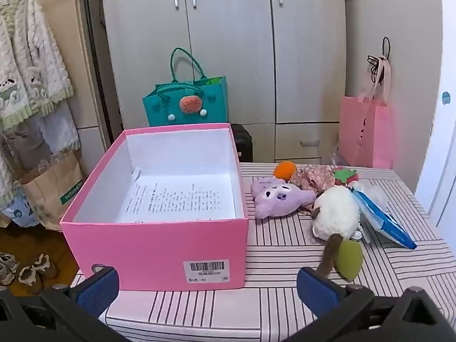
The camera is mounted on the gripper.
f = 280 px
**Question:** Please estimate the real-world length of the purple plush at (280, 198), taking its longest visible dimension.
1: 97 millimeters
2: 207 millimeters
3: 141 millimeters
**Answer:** 1

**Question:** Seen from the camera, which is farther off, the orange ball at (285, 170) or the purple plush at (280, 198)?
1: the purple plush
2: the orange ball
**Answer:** 2

